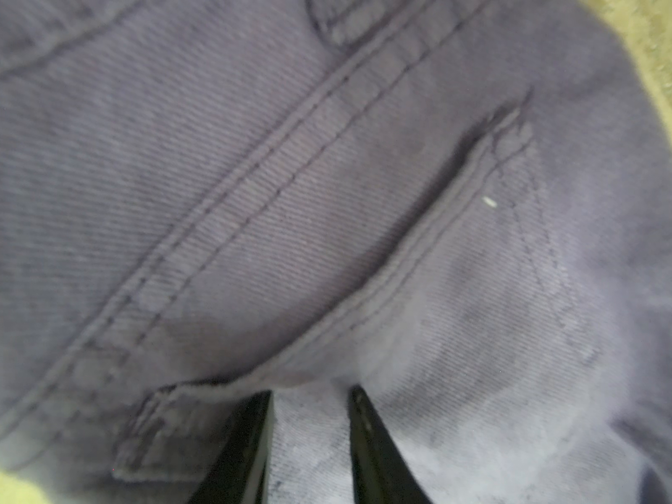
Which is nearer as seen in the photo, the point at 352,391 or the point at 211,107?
the point at 211,107

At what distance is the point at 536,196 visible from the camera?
0.306 ft

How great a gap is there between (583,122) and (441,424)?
0.340ft

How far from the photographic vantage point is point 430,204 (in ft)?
0.295

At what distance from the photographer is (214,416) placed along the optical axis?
84 mm

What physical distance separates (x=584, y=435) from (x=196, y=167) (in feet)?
0.554

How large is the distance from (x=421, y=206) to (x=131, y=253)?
0.082 meters

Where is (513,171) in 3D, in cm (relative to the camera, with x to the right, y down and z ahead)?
(5.4, -2.3, 9.0)

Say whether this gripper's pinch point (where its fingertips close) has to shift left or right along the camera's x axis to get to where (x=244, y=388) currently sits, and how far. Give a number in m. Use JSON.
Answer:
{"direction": "left", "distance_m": 0.020}

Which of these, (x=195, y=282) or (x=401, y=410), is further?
(x=401, y=410)

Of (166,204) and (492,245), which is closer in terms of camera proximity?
(166,204)

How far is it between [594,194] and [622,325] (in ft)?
0.158

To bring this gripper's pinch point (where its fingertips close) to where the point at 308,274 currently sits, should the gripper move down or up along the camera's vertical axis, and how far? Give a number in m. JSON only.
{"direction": "up", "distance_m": 0.042}

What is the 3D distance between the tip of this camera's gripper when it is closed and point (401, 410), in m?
0.031

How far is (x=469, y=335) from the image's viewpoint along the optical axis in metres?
0.103

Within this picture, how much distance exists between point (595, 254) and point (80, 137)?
0.505ft

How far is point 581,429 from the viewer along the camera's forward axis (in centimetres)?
12.1

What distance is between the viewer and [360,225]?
0.277ft

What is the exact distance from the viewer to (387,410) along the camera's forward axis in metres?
0.099

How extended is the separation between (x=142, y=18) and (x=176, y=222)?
0.043 meters

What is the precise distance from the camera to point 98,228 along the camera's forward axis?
6.4 centimetres

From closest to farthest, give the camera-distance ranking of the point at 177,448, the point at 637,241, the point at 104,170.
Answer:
the point at 104,170
the point at 177,448
the point at 637,241

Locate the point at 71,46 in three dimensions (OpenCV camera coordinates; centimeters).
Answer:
(-5.7, -4.1, 5.5)

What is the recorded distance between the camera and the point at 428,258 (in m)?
0.092

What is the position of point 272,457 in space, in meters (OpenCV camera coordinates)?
(-0.021, 0.063, 0.092)

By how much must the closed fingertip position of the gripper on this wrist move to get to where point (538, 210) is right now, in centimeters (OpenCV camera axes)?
(7.3, -6.1, 0.0)

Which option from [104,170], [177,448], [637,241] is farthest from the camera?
[637,241]
